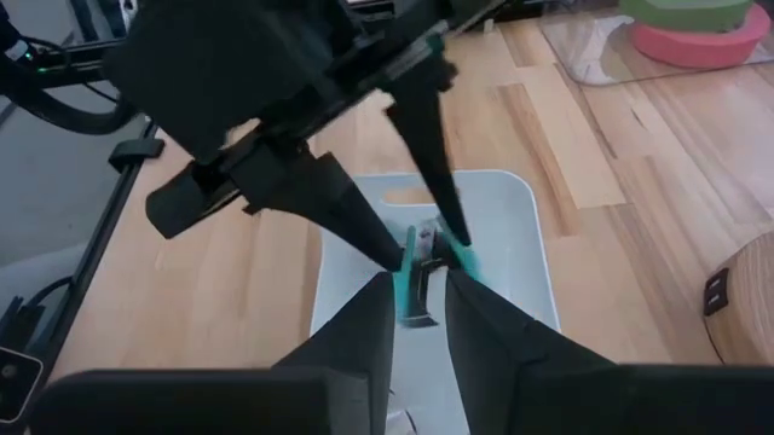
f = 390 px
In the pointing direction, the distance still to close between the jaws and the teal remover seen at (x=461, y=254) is 3.0 inches.
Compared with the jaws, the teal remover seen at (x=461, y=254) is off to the right.
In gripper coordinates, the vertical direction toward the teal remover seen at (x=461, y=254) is down.
